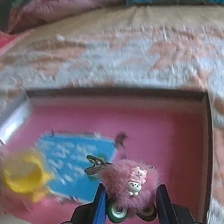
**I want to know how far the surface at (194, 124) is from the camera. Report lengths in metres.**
Approximately 0.225 metres.

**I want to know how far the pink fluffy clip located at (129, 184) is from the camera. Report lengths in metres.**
Approximately 0.103 metres.

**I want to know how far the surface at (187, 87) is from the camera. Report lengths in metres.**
Approximately 0.294 metres.

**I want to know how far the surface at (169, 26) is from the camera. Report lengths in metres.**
Approximately 0.573 metres.

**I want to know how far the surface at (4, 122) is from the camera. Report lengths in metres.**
Approximately 0.295 metres.

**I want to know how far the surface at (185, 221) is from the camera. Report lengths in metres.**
Approximately 0.076 metres.

